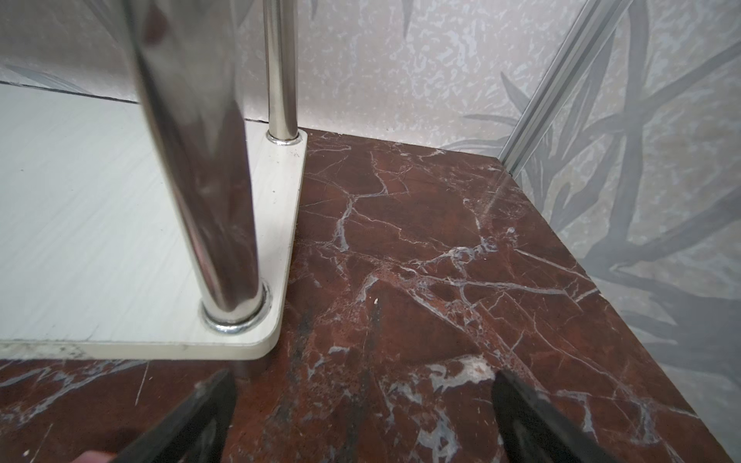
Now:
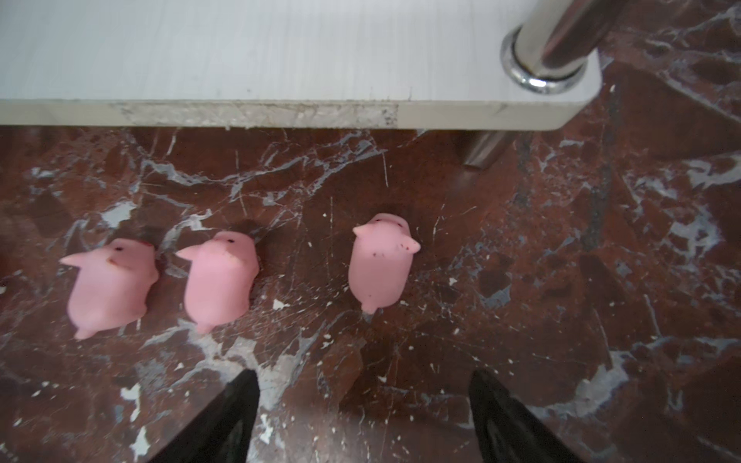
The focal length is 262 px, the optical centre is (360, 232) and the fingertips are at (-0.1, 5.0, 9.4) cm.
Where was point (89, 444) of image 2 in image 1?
out of view
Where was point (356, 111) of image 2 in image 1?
[29, 348]
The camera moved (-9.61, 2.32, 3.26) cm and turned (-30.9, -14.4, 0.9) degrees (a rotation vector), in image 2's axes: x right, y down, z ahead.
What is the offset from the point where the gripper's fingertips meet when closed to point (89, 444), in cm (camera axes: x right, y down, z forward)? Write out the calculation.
In image 1: out of view, so can't triangulate
Depth by eye ~ 13.7 cm
Right of the camera ~ -14.2 cm
Down from the camera ~ 10.4 cm
From the fingertips = (right, down, depth) - fingertips = (-14.2, 10.4, 13.7) - (-0.1, 5.0, 9.4) = (-14.1, 5.4, 4.3) cm
Between the fingers? no
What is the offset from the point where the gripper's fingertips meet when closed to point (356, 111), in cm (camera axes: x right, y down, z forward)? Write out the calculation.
In image 1: (29, 348)
Lens distortion: small
Without the rotation = (29, 348) rotated by (30.9, 14.4, -0.9) degrees = (175, 194)
Disparity in x = 175 - 356 = -181 px
Pixels from centre = 175 - 360 = -185 px
Depth = (focal length * move right - pixels from centre * move ahead) / disparity = (262 * (-9.61) - (-185) * 3.26) / (-181) = (-2517.82 - (-603.1)) / (-181) = -1914.72 / (-181) = 10.6 cm
Right of the camera ~ -0.2 cm
Down from the camera ~ -4.6 cm
From the fingertips = (right, down, depth) - fingertips = (-0.2, -4.6, 10.6) - (-0.1, 5.0, 9.4) = (-0.1, -9.6, 1.2) cm
Between the fingers? no
